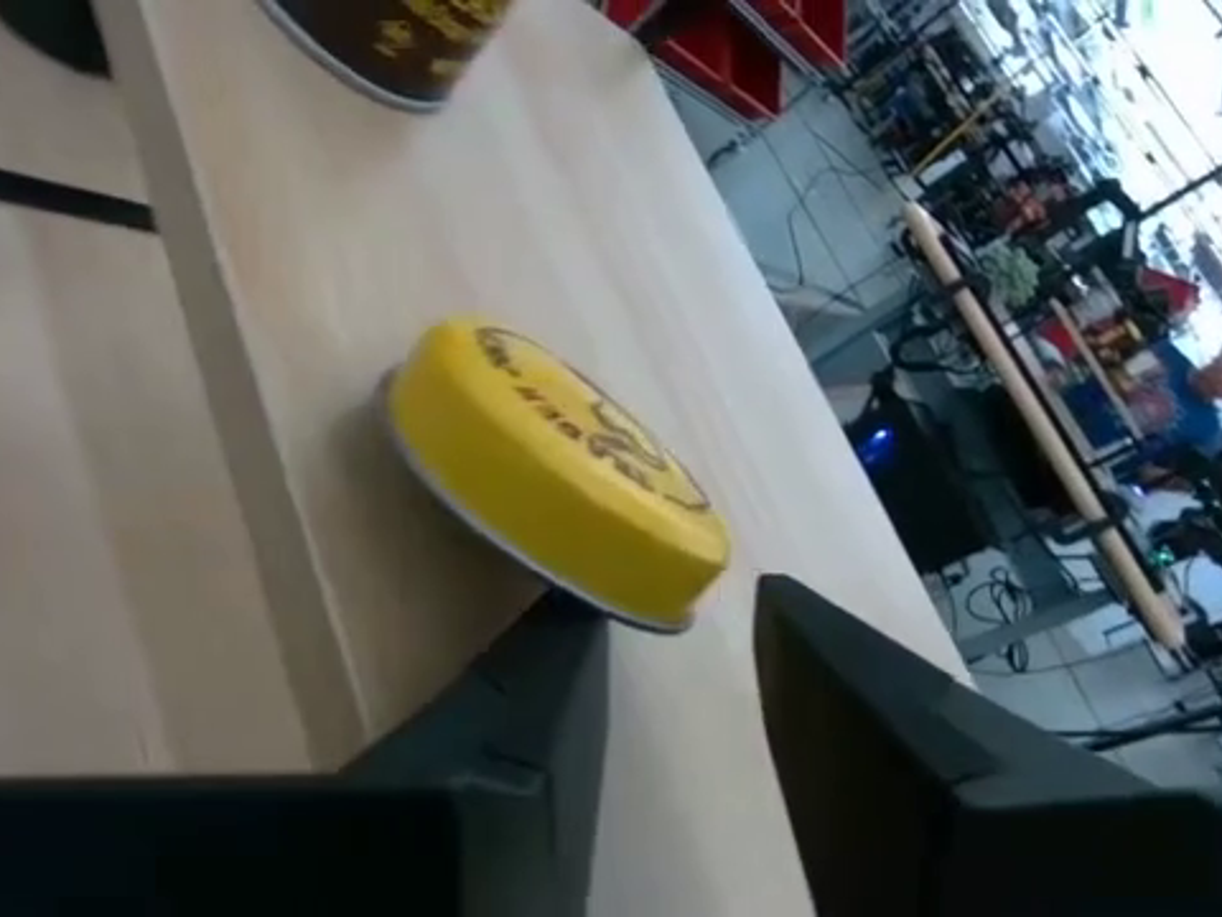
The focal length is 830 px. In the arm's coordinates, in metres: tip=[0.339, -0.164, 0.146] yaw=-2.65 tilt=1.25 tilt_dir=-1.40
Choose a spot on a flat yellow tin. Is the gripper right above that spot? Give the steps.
Flat yellow tin: at (551, 497)
Going straight down, the gripper lands at: (635, 634)
Error right in the image ≈ -0.027 m
Error up in the image ≈ -0.001 m
Image right, in the arm's axes = (cos(yaw), sin(yaw)) = (cos(-2.65), sin(-2.65)) = (-0.882, -0.472)
Image up, in the arm's axes = (-sin(yaw), cos(yaw)) = (0.472, -0.882)
Move = error right · image right + error up · image up = -0.027 · (-0.882, -0.472) + (-0.001) · (0.472, -0.882) = (0.023, 0.014) m
New position = tip + move = (0.339, -0.164) + (0.023, 0.014) = (0.362, -0.150) m
Length of the move = √(0.023² + 0.014²) = 0.027 m
Lined up (within 0.02 m)? 0.027 ≥ 0.02, so no
